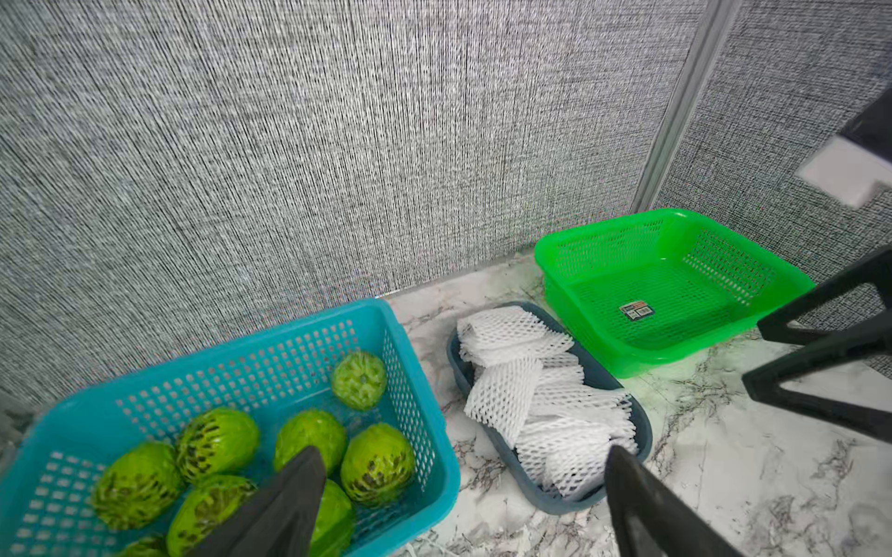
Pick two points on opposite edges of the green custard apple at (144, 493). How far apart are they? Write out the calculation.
Actual size ≈ 6.4 cm
Opposite edges: (116, 460), (162, 513)
Size in pixels = √((162 - 116)² + (513 - 460)²) = 70 px
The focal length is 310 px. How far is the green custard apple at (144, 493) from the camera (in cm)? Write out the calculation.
Depth = focal length × actual size / size in pixels = 310 × 6.4 / 70 = 28.3 cm
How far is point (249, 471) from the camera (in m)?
0.359
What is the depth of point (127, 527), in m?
0.296
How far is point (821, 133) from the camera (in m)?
0.499
